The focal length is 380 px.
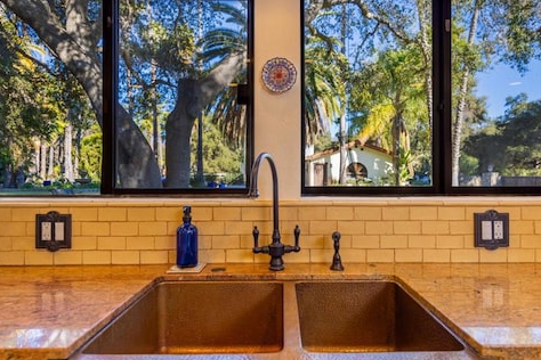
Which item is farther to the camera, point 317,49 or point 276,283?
point 317,49

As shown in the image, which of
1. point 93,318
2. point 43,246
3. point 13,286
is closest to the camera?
point 93,318

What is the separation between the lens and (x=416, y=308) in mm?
1130

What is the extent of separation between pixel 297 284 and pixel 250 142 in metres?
0.65

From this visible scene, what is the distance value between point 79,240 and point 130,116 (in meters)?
0.56

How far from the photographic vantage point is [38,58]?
5.59 feet

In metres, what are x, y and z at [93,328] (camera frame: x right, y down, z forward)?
(-0.41, 0.34, 0.89)

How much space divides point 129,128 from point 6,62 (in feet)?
2.00

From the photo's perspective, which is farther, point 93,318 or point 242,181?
point 242,181

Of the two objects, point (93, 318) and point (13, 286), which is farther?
point (13, 286)

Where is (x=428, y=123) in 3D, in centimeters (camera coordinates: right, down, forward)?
(69, -24, 163)

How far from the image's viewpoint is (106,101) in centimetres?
167

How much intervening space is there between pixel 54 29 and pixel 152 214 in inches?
37.4

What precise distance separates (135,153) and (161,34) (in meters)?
0.53

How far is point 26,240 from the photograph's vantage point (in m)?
1.52

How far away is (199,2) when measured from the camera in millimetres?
1696

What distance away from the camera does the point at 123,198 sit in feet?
5.25

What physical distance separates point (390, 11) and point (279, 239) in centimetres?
111

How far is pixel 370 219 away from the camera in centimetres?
149

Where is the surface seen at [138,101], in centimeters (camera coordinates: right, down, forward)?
(-57, -34, 169)

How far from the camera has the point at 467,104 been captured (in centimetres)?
162

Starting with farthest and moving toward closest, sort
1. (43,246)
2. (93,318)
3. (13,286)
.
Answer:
(43,246), (13,286), (93,318)

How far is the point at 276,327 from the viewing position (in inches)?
51.7
